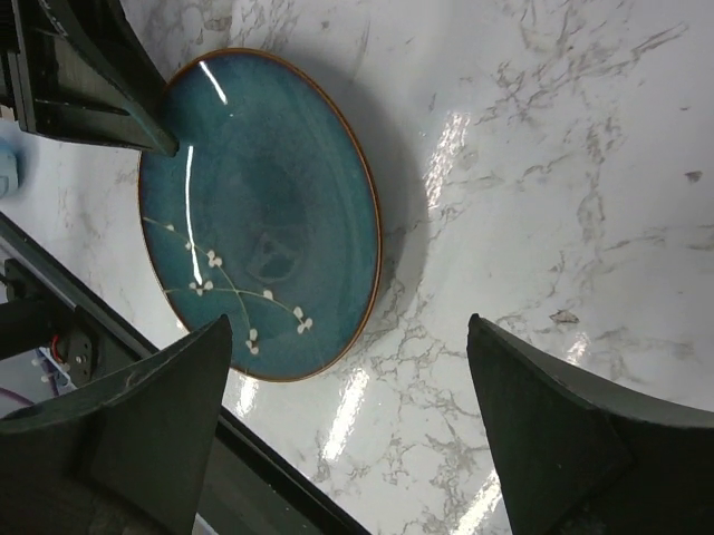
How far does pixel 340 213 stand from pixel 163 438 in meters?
0.181

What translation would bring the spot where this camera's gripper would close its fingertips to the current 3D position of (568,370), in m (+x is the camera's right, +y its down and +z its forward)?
(0.049, 0.002, -0.052)

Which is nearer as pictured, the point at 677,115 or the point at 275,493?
the point at 677,115

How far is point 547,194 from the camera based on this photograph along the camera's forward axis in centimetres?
20.9

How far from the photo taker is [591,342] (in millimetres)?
215

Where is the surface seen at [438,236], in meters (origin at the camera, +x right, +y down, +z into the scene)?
(0.047, -0.018, 0.244)

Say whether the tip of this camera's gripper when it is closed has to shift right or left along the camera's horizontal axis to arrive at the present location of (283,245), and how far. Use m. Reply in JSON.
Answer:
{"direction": "left", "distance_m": 0.046}

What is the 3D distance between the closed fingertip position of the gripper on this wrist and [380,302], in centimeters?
12.8

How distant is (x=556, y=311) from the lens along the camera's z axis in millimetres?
220

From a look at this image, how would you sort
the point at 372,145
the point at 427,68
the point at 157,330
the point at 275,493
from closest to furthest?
1. the point at 427,68
2. the point at 372,145
3. the point at 275,493
4. the point at 157,330

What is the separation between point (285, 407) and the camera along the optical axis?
349mm

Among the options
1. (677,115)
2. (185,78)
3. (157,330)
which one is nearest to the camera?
(677,115)

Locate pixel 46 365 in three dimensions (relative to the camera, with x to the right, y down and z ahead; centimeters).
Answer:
(-41.5, 13.0, 58.1)

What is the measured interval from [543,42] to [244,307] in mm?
248

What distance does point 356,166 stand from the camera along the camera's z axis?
232 millimetres

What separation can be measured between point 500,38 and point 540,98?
3.5 cm

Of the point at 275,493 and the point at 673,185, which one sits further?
the point at 275,493

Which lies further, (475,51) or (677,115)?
(475,51)

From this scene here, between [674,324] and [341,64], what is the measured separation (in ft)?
0.707

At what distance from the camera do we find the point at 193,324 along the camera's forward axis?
0.339 metres

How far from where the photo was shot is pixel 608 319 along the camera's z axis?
8.19 inches

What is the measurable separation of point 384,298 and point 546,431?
186 millimetres

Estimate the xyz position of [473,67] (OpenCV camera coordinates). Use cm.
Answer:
(5.8, -9.9, 21.3)

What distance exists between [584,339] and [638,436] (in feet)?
0.568

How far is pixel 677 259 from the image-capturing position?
7.40 inches

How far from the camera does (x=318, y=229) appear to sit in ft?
0.900

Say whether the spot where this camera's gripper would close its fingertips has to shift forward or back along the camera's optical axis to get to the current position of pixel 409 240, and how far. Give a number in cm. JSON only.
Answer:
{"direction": "forward", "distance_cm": 10.5}
